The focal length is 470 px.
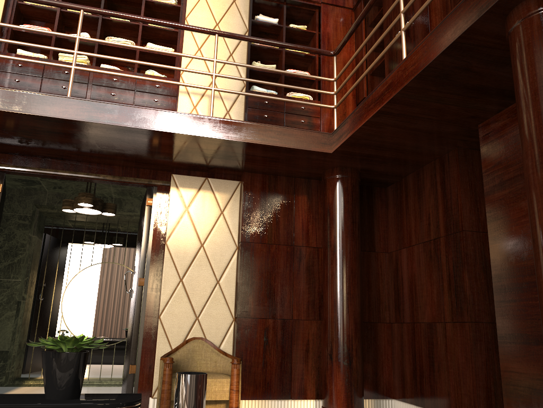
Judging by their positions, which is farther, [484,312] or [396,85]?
[484,312]

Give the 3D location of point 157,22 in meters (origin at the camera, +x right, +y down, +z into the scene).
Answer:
(-0.85, -1.35, 3.49)

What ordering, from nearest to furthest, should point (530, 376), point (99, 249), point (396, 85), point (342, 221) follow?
1. point (530, 376)
2. point (396, 85)
3. point (342, 221)
4. point (99, 249)

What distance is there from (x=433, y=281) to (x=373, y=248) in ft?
2.49

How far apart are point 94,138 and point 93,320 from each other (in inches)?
105

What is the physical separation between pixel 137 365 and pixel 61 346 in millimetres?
2306

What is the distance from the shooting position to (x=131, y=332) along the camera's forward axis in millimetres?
3904

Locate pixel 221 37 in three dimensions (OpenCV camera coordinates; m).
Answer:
(-0.47, -1.55, 4.41)

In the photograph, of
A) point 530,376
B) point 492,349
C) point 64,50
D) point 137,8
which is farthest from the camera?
point 137,8

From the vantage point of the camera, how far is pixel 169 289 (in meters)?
3.74

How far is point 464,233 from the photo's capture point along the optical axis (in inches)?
127

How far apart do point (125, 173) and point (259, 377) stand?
2.00 meters

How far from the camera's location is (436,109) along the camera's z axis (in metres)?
2.82

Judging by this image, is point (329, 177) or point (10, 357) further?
point (10, 357)

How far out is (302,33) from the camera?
4.89 metres

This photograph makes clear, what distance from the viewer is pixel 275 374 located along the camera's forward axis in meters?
3.70

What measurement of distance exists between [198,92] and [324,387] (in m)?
2.68

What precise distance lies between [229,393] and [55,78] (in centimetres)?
292

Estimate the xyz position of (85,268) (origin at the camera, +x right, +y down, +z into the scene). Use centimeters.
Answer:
(-214, 74, 541)

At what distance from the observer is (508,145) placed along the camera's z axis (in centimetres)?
245

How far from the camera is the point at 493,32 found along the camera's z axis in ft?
6.87

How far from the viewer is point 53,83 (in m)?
3.96

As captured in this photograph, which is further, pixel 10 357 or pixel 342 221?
pixel 10 357
